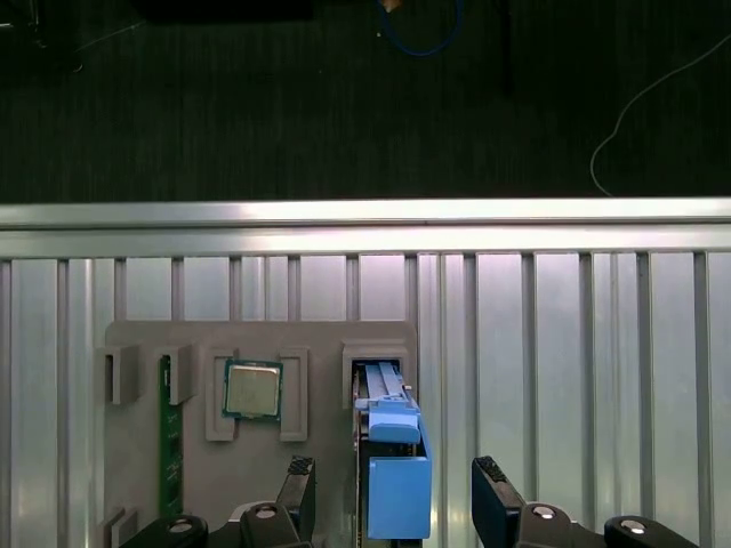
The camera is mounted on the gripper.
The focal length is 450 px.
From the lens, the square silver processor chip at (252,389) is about 283 millimeters away.
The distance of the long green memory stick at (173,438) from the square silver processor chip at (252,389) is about 59 millimeters.
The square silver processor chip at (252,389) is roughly 37 millimeters across.
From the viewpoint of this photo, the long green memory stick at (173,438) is 281 millimeters away.
